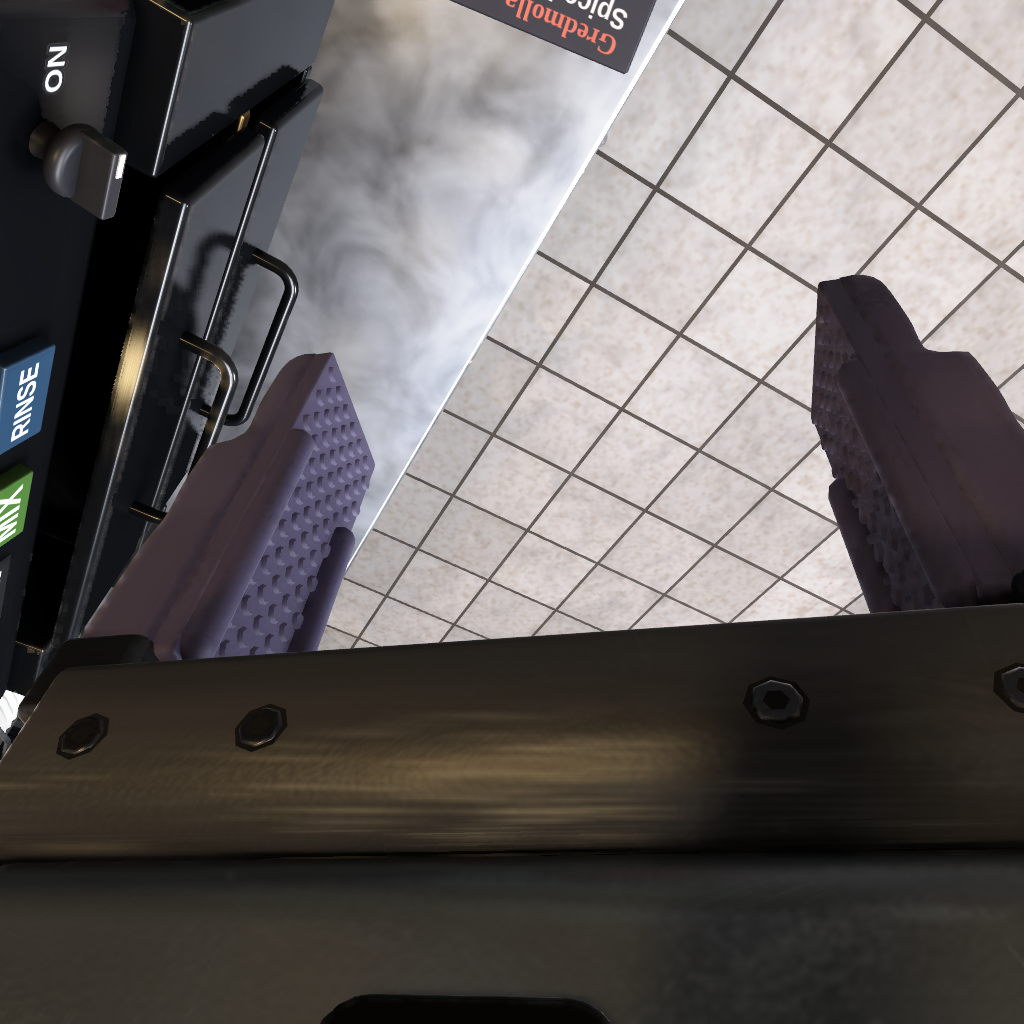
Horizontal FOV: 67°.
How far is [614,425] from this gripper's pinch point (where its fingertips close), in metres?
1.525

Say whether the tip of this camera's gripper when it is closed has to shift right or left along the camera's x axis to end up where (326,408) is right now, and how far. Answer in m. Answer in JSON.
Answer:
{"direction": "left", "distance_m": 0.046}

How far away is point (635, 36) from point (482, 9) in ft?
0.213

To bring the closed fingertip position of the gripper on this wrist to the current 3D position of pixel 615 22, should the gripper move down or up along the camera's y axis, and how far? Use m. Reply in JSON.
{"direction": "up", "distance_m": 0.178}

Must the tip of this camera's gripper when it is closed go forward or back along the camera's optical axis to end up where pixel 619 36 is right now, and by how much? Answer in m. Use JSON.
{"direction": "forward", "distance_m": 0.175}

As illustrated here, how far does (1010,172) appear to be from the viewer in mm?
1281

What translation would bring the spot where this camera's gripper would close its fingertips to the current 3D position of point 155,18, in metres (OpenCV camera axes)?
(-0.121, -0.126, 0.086)

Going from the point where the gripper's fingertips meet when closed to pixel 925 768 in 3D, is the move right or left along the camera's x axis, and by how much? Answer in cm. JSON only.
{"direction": "right", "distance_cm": 1.7}

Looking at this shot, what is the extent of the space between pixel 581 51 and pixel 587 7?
1.6 centimetres

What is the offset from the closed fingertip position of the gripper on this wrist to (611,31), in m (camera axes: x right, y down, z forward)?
(0.030, -0.176, 0.174)

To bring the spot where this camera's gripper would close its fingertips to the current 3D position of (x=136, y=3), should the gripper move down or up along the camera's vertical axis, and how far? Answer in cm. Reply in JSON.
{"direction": "up", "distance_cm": 12.9}

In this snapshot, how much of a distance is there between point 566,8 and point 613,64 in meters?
0.029

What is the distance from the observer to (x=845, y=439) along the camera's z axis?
0.123m

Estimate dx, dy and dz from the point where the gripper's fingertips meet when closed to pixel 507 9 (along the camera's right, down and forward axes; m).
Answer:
(-0.014, -0.184, 0.171)

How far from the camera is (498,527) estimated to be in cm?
186.2

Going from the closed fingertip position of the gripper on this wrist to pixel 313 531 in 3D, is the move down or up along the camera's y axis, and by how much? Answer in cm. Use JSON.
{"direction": "down", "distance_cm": 2.8}

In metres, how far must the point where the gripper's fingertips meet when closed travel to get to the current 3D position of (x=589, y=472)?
1.596

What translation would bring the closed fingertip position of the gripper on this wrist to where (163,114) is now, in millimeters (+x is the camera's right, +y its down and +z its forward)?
(-126, -105, 104)

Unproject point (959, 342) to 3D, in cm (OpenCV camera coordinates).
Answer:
(85.1, -32.2, 147.7)

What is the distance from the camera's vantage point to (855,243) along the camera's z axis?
1.373 meters
